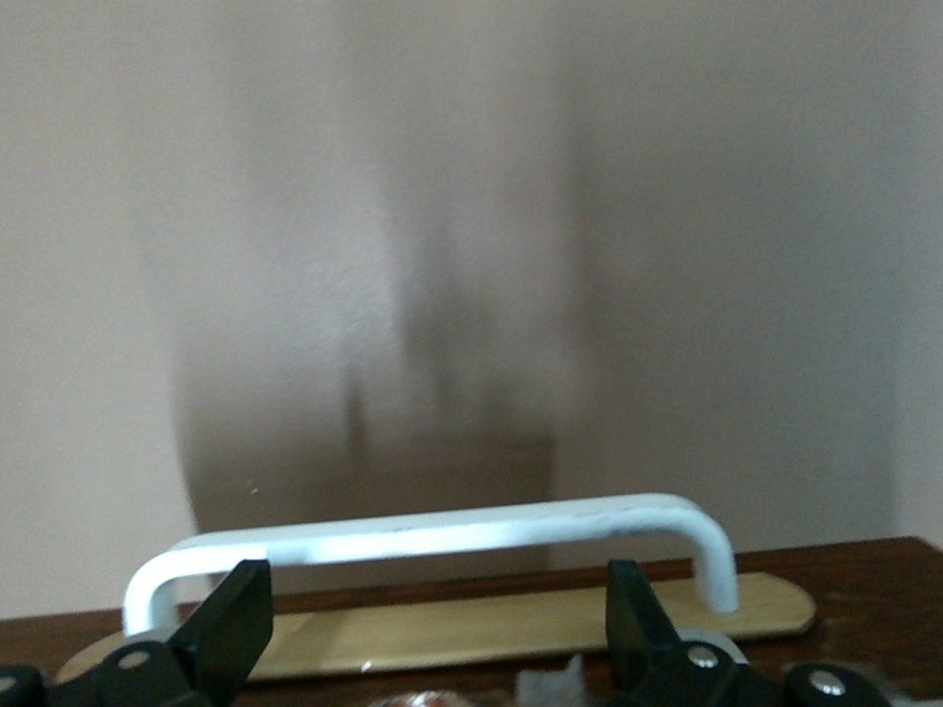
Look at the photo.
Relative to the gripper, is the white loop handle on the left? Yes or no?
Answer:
No.
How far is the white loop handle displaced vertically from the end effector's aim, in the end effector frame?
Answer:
1.6 centimetres up.
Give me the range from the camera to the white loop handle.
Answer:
About 16.4 centimetres.
